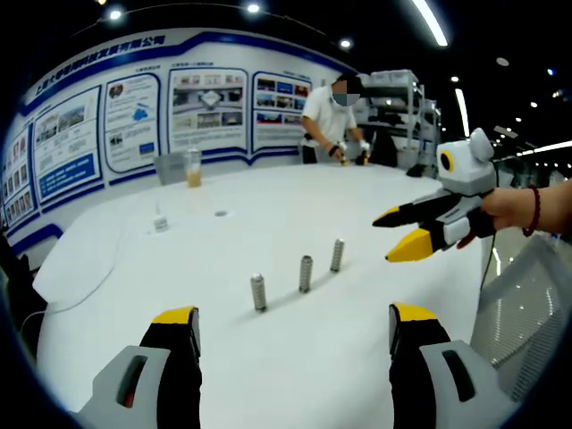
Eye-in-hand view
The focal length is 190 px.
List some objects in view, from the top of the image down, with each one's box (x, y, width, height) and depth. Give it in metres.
metal storage shelf: [358, 71, 83, 94], 2.361 m
small clear bottle: [185, 143, 17, 45], 0.723 m
gray mesh chair: [154, 152, 32, 34], 1.326 m
silver metal spring: [331, 239, 14, 34], 0.274 m
silver metal spring: [299, 256, 14, 37], 0.232 m
silver metal spring: [250, 273, 16, 39], 0.199 m

